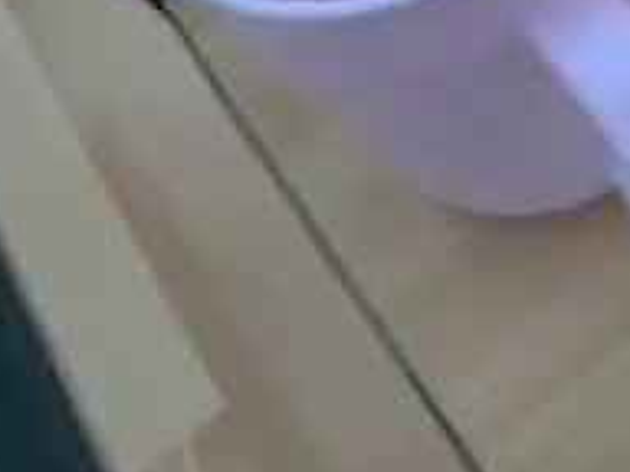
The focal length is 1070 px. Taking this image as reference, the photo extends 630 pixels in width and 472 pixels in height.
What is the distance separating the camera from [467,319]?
26.5 centimetres

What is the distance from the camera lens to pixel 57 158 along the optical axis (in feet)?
1.17

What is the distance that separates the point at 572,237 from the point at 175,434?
0.399 ft

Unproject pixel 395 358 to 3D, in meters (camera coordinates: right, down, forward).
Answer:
(0.021, 0.032, 0.272)

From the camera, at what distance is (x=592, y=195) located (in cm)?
24.8

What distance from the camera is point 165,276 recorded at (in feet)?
1.04

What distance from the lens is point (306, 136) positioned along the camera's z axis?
31.0 cm

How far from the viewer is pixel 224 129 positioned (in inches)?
12.84

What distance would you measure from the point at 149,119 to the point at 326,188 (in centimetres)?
7.1

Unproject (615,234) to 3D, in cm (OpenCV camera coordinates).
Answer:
(7.3, -0.1, 25.4)

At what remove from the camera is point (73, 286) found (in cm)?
33.5

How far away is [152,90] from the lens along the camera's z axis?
0.35 meters

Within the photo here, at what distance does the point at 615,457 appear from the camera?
0.23m

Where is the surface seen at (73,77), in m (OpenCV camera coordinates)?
(-0.075, -0.050, 0.365)
